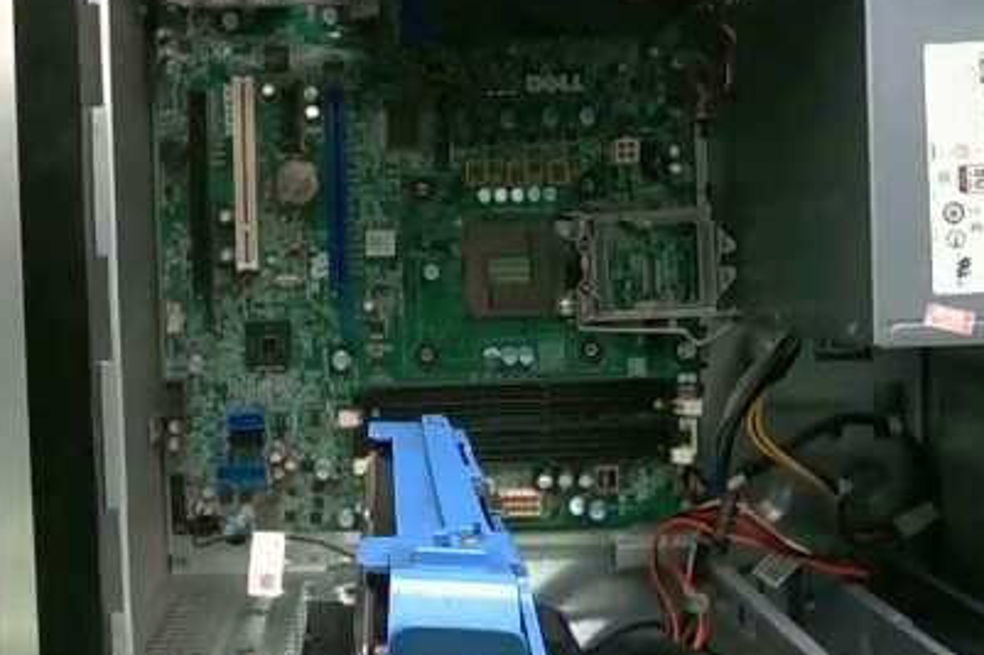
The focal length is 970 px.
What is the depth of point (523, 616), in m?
0.128
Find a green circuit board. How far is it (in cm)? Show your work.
Location: (379, 204)
Edges: (160, 269), (703, 269)
Span in pixels = 703 − 160 = 543 px
Actual span ≈ 24.3 cm
Depth = focal length × actual span ÷ span in pixels = 970 × 24.3 ÷ 543 = 43.4 cm
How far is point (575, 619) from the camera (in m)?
0.454
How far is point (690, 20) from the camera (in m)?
0.433
